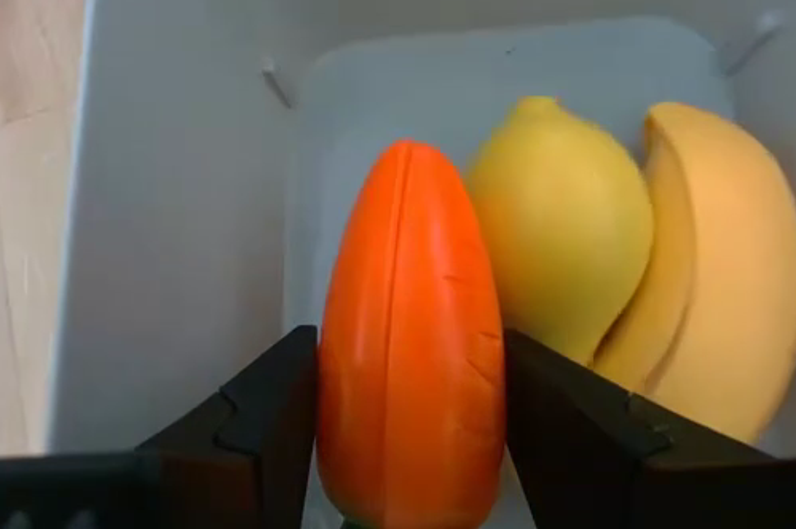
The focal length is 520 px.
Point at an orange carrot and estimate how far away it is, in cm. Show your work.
Pixel: (410, 341)
Edges: (319, 344), (503, 344)
Apparent span = 503 - 319 = 184 px
Real span: about 3.3 cm
Distance from the camera = focal length * real span / apparent span = 520 * 3.3 / 184 = 9.3 cm
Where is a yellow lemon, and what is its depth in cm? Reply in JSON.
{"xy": [562, 227], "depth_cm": 10.1}
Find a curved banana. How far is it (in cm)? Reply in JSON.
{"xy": [717, 262], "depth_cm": 10.3}
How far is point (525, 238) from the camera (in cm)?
10.3
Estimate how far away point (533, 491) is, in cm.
8.9
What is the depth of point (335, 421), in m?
0.09
